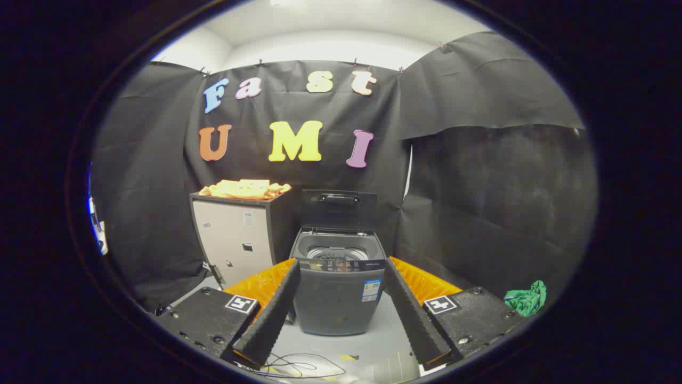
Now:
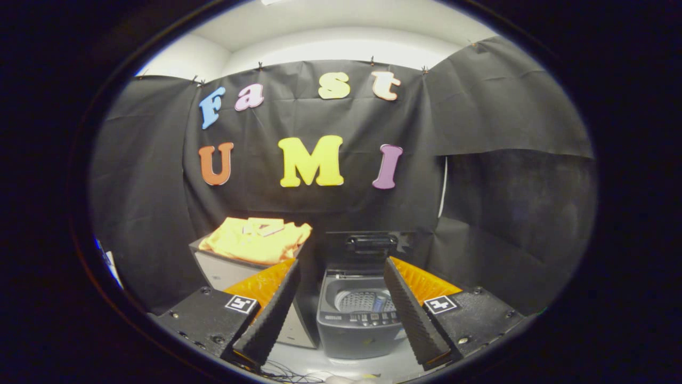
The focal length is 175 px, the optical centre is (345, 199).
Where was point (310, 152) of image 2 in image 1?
[295, 133]
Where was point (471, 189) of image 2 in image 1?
[431, 166]
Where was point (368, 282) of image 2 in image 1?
[338, 240]
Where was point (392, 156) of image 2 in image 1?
[364, 140]
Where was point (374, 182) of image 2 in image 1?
[347, 161]
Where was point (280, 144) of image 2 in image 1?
[271, 126]
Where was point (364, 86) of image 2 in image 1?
[345, 82]
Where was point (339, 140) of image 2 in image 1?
[319, 124]
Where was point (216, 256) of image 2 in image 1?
[211, 200]
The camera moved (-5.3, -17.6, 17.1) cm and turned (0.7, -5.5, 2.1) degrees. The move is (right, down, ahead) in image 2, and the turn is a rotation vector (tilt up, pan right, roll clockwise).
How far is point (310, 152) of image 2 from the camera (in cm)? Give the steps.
In image 1: (295, 133)
Lens distortion: too large to triangulate
Estimated depth ≈ 94.6 cm
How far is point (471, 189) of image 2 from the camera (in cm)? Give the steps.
In image 1: (431, 166)
Lens distortion: too large to triangulate
Estimated depth ≈ 73.6 cm
